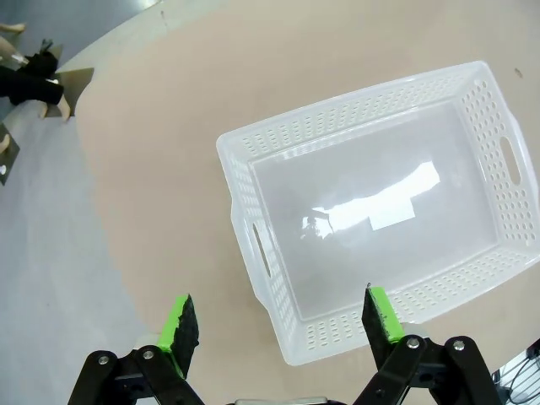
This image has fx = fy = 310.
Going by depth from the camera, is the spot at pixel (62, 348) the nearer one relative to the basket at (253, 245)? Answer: no
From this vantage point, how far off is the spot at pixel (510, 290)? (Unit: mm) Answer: 287
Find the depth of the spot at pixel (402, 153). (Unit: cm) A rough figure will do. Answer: 31
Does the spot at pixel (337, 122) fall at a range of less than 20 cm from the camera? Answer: no
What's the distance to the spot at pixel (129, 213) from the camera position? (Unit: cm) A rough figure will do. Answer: 35
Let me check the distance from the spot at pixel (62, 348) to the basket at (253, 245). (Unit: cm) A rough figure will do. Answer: 171
